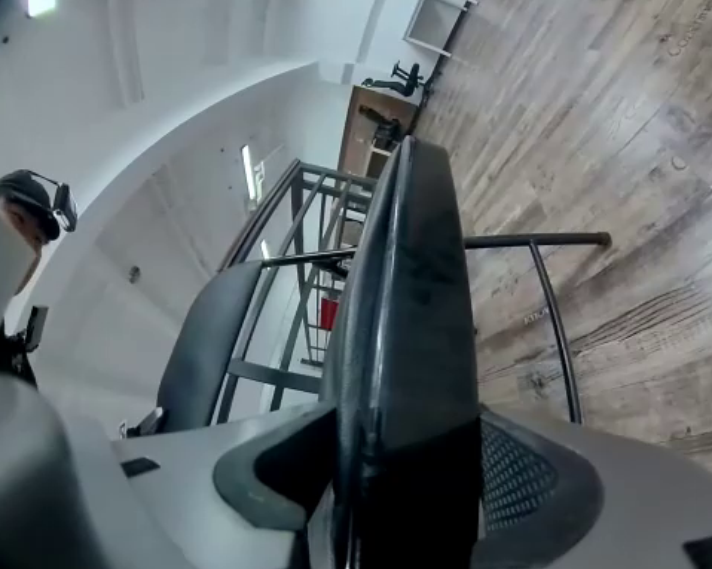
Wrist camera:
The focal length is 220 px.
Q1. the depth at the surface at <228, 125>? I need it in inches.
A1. 136.6 in

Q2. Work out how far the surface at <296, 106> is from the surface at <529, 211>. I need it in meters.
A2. 5.418 m

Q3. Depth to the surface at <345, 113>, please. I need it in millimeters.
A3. 4134 mm

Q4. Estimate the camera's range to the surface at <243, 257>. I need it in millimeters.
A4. 1029 mm

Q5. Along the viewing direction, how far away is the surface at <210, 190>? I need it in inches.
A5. 150.7 in

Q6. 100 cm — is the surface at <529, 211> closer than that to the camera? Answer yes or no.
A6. yes

